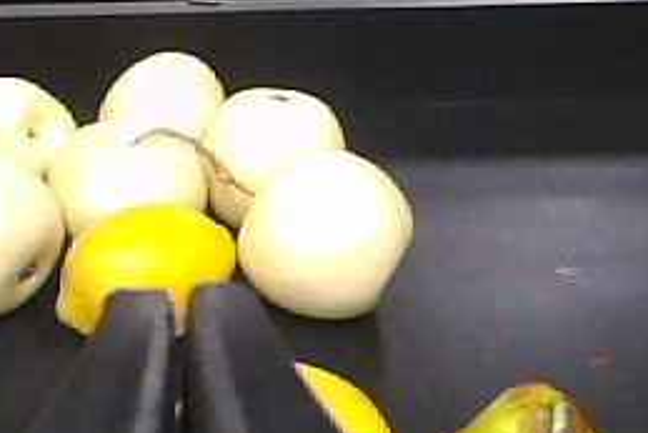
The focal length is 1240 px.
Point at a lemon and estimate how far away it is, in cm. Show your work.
Pixel: (166, 246)
Opposite edges: (63, 267), (233, 267)
Size in the image = 233 - 63 = 170 px
True size ≈ 8.1 cm
Distance = focal length * true size / size in the image = 1240 * 8.1 / 170 = 59.1 cm
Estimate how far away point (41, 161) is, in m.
0.682
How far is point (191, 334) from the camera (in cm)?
10.5
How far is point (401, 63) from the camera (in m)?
0.826
